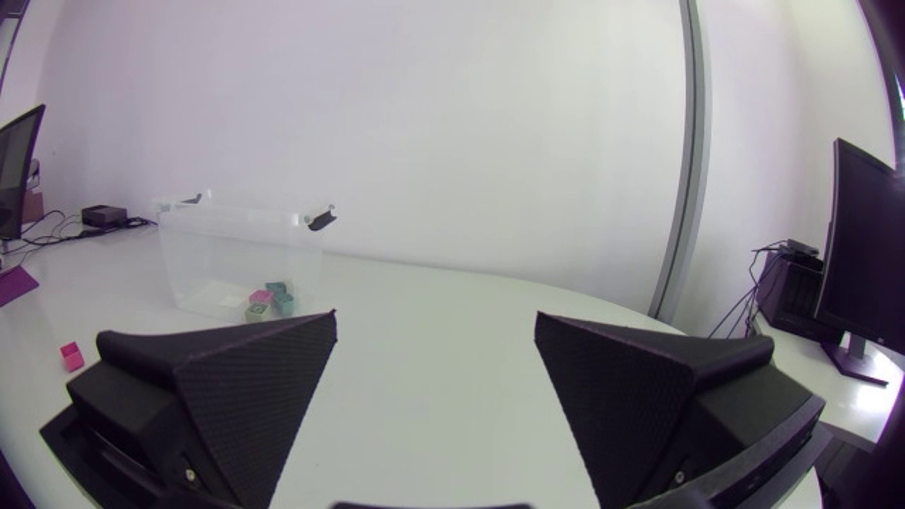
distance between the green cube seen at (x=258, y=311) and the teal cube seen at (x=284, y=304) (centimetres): 4.7
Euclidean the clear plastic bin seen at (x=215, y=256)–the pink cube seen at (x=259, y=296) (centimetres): 8.5
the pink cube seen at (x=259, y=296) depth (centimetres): 39.3
